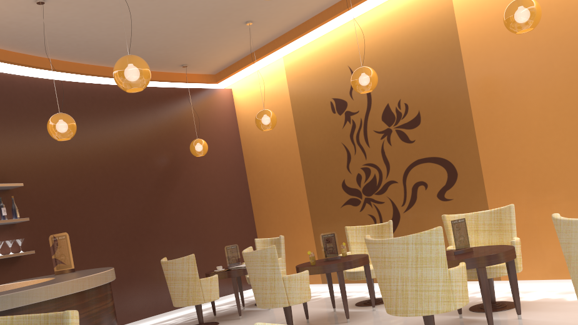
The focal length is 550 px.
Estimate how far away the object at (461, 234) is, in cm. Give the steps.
Edge pixels: (455, 219), (463, 253)
Real size ≈ 31.9 cm
Size in the image = √((463 - 455)² + (253 - 219)²) = 35 px
Distance = focal length · real size / size in the image = 550 · 31.9 / 35 = 501.3 cm
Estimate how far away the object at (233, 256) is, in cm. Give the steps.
Edge pixels: (231, 244), (234, 266)
Real size ≈ 32.7 cm
Size in the image = √((234 - 231)² + (266 - 244)²) = 22 px
Distance = focal length · real size / size in the image = 550 · 32.7 / 22 = 817.5 cm
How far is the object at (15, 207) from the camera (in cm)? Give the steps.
Edge pixels: (13, 196), (15, 219)
Real size ≈ 28.9 cm
Size in the image = √((15 - 13)² + (219 - 196)²) = 23 px
Distance = focal length · real size / size in the image = 550 · 28.9 / 23 = 691.1 cm
